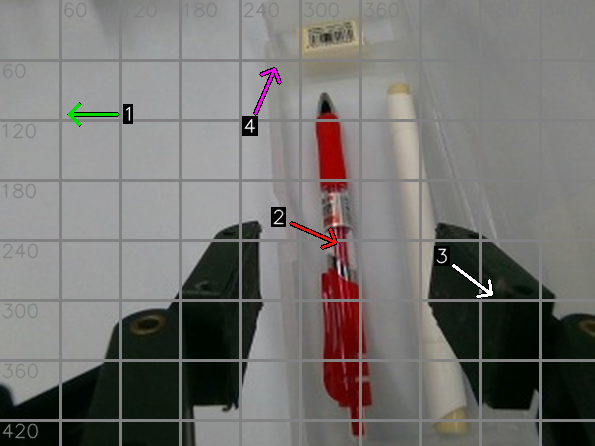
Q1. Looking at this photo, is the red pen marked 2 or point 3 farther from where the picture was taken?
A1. the red pen marked 2

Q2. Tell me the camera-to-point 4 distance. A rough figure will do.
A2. 22 centimeters

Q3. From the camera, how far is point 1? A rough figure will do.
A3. 22 centimeters

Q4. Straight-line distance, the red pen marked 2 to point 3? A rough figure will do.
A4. 9 centimeters

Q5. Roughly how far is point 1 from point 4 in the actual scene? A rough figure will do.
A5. 12 centimeters

